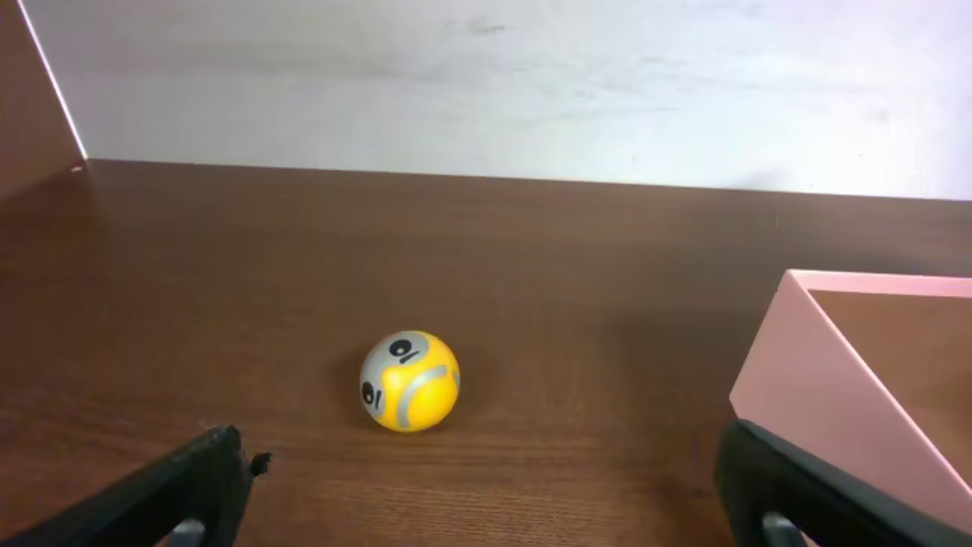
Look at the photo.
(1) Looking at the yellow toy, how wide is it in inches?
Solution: 2.2 inches
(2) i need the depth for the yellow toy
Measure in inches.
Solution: 10.8 inches
